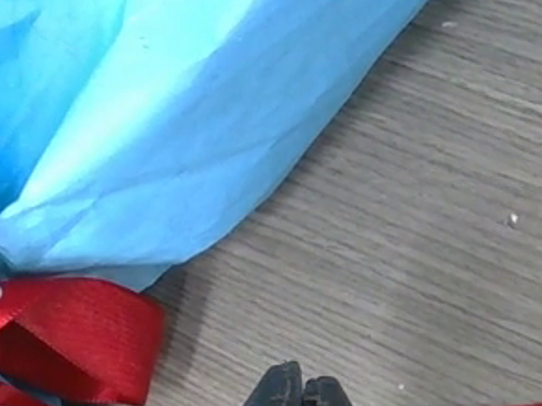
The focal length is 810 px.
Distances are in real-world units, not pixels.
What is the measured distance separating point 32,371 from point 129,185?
65mm

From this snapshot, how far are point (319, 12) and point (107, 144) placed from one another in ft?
0.165

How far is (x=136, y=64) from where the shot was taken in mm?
164

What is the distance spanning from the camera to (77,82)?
0.193 m

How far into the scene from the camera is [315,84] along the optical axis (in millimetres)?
184

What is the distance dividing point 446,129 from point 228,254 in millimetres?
71

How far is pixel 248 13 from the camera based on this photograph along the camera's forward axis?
157 millimetres

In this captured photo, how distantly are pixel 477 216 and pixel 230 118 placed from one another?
0.073m

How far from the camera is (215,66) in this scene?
0.162 m

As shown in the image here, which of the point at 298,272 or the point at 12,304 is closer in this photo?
the point at 12,304

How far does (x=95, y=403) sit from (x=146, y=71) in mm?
120

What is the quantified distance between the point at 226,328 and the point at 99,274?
4.5cm

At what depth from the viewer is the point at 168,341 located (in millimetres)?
240

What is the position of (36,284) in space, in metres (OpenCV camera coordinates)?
(-0.055, 0.019, 0.191)

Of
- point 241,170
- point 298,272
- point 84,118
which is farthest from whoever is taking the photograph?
point 298,272

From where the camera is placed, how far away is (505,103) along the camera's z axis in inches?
8.24

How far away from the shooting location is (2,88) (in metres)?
0.197

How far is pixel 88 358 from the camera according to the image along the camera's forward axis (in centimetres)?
20.1

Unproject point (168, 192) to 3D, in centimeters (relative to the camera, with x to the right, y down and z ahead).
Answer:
(-2.3, -0.2, 18.7)

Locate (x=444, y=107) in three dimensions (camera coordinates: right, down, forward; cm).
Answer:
(4.6, -2.5, 21.6)

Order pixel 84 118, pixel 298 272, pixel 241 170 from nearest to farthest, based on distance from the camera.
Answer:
1. pixel 84 118
2. pixel 241 170
3. pixel 298 272
